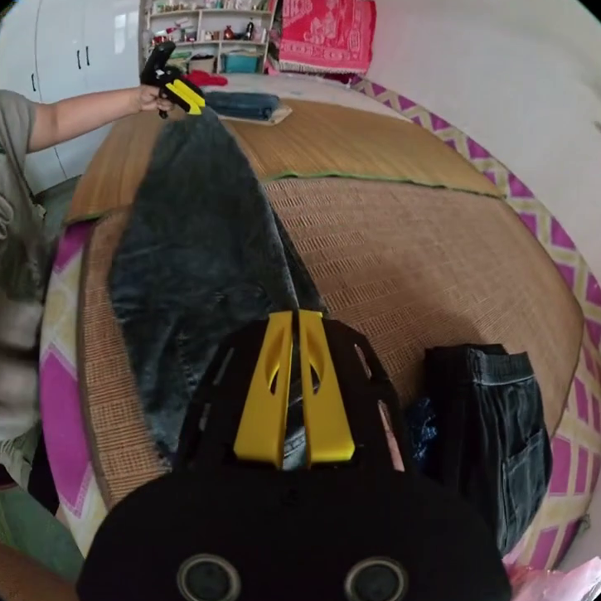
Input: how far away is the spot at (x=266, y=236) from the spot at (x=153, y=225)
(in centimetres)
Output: 26.0 centimetres.
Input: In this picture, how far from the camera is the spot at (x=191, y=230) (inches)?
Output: 18.5 inches.
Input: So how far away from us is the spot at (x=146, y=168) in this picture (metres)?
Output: 0.579 metres.
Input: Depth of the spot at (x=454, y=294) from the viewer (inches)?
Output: 21.6 inches.
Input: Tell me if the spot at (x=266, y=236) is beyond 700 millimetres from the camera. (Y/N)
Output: N.
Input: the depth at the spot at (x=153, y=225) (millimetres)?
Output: 457 millimetres.
